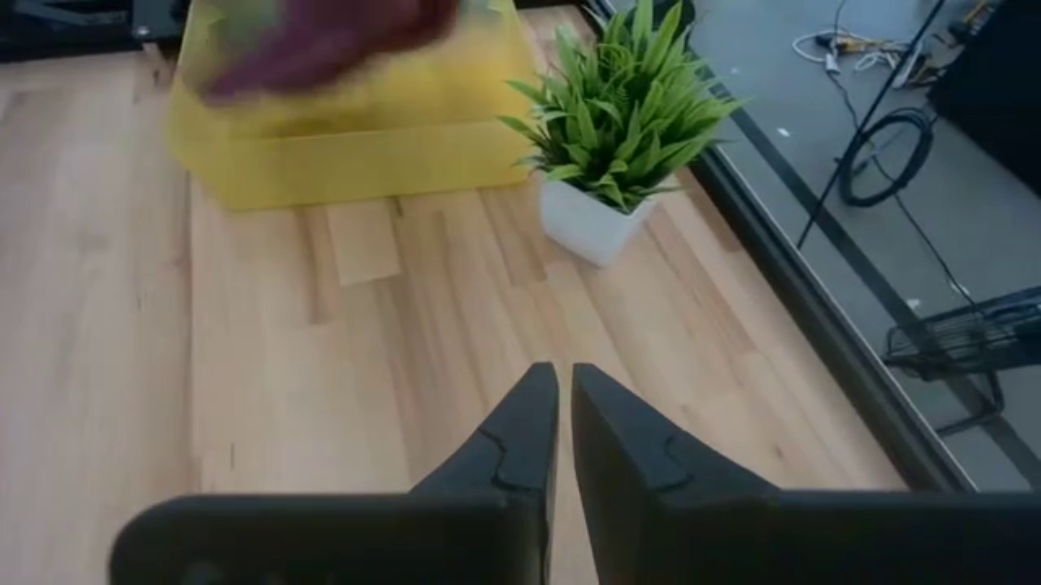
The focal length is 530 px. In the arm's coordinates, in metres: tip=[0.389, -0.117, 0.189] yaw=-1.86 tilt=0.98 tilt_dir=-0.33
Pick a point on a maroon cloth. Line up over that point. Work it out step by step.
Maroon cloth: pixel (331, 33)
Where the gripper would land: (512, 554)
Gap right in the image ≈ -0.120 m
Gap up in the image ≈ 0.266 m
Image right, in the arm's axes = (cos(yaw), sin(yaw)) = (cos(-1.86), sin(-1.86)) = (-0.285, -0.958)
Image up, in the arm's axes = (-sin(yaw), cos(yaw)) = (0.958, -0.285)
Move = gap right × image right + gap up × image up = -0.120 × (-0.285, -0.958) + 0.266 × (0.958, -0.285) = (0.289, 0.039) m
New position = tip + move = (0.389, -0.117) + (0.289, 0.039) = (0.678, -0.078) m
Distance to move = √(0.289² + 0.039²) = 0.292 m
Lined up already (within 0.02 m)? 0.292 ≥ 0.02, so no
